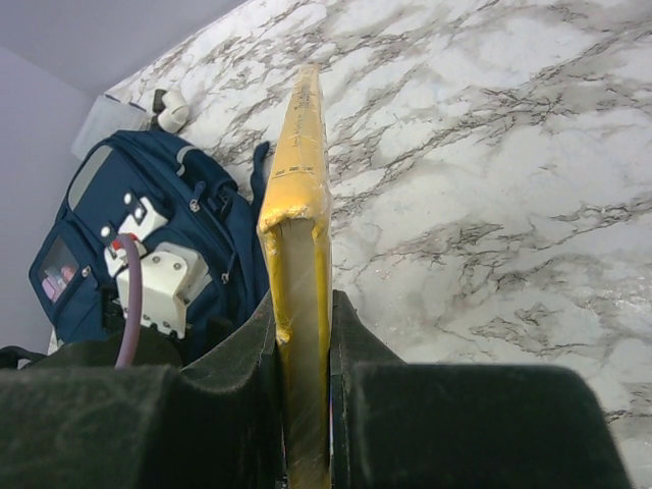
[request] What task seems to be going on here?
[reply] Picking up or moving a yellow plastic-wrapped item
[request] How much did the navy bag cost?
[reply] Can't tell from the photo
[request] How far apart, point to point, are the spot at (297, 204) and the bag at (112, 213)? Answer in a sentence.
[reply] My estimate is 0.548 metres.
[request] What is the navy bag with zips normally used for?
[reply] It is used for storing and carrying things.
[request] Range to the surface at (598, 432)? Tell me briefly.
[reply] Roughly 0.030 metres from the viewpoint.
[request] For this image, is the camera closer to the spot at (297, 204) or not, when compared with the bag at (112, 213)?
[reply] Yes
